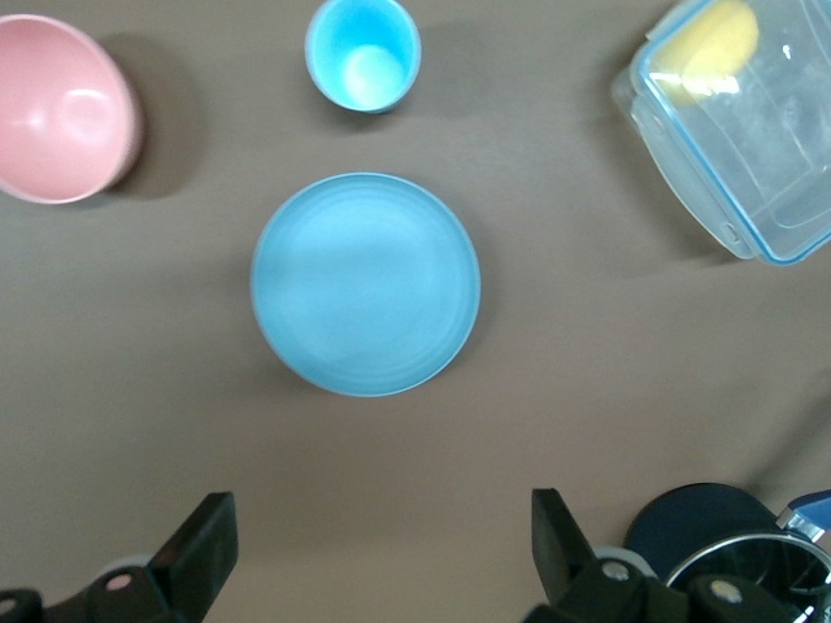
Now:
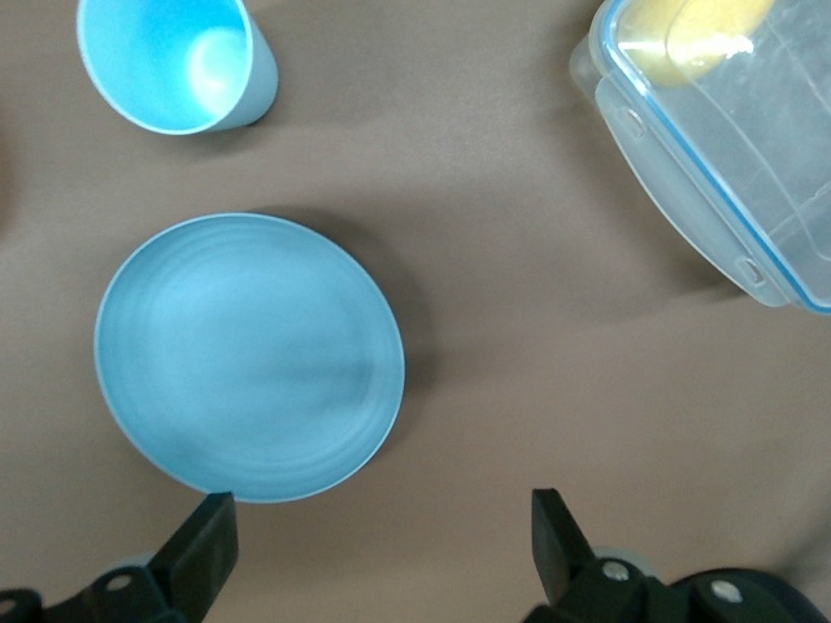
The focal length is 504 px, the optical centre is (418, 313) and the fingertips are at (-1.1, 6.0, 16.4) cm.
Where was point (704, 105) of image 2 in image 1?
[704, 118]
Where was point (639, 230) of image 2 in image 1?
[654, 209]
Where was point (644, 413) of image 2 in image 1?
[650, 352]
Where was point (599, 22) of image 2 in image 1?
[638, 59]
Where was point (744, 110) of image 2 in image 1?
[729, 122]
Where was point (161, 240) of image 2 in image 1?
[312, 190]
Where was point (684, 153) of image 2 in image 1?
[689, 148]
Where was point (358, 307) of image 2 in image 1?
[449, 253]
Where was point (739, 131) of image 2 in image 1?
[726, 136]
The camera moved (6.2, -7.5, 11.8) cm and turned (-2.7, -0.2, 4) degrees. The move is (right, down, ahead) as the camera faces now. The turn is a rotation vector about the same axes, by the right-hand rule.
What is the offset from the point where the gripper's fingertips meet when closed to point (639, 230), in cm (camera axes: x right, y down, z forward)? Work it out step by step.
Match in image 1: (654, 209)
Lens distortion: small
Without the rotation = (654, 209) rotated by (2.7, 0.2, -4) degrees = (650, 167)
Disparity in y = 167 - 230 = -63 px
Pixels from centre = 167 - 313 = -146 px
Depth = (focal length · move down - pixels from centre · move ahead) / disparity = (504 · (-7.5) - (-146) · 11.8) / (-63) = (-3780 - (-1722.8)) / (-63) = -2057.2 / (-63) = 32.7 cm
Right of the camera = (x - centre x) · depth / focal length = (639 - 418) · 32.7 / 504 = 14.3 cm
Down from the camera = (y - centre y) · depth / focal length = (230 - 313) · 32.7 / 504 = -5.4 cm
From the fingertips = (right, down, depth) - fingertips = (14.3, -5.4, 32.7) - (-1.1, 6.0, 16.4) = (15.4, -11.4, 16.3) cm
Between the fingers? no
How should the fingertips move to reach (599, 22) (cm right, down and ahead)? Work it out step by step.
Match in image 1: (638, 59)
Lens distortion: small, but the parallax is too slight for a reliable depth
Depth ≈ 22.9 cm
Right of the camera ≈ 8.3 cm
Down from the camera ≈ -13.4 cm
From the fingertips = (right, down, depth) - fingertips = (8.3, -13.4, 22.9) - (-1.1, 6.0, 16.4) = (9.4, -19.4, 6.5) cm
Between the fingers? no
